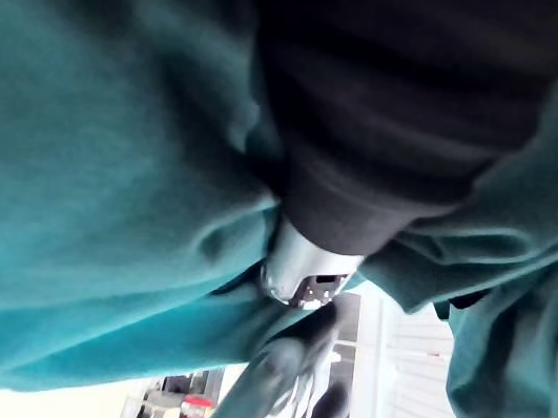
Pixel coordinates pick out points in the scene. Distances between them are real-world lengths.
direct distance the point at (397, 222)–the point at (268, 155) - 2.9 centimetres.
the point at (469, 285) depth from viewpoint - 8.1 centimetres.
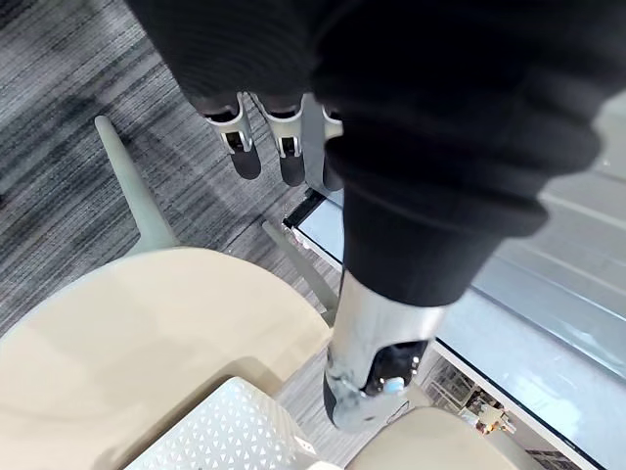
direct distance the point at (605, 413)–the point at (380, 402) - 43.2 centimetres.
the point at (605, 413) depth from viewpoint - 35.1 centimetres.
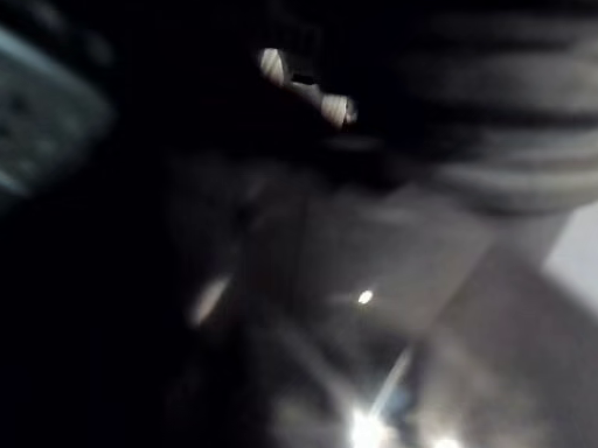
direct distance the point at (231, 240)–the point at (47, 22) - 6.3 centimetres.
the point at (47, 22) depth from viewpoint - 7.7 centimetres.
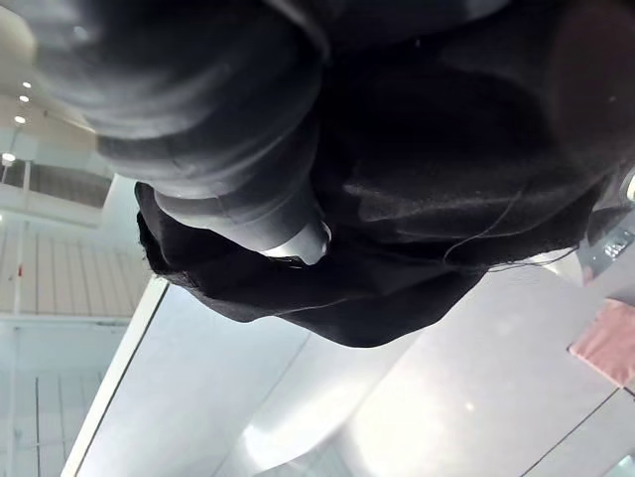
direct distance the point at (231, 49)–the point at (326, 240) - 5.7 centimetres.
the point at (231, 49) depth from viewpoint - 3.6 centimetres.
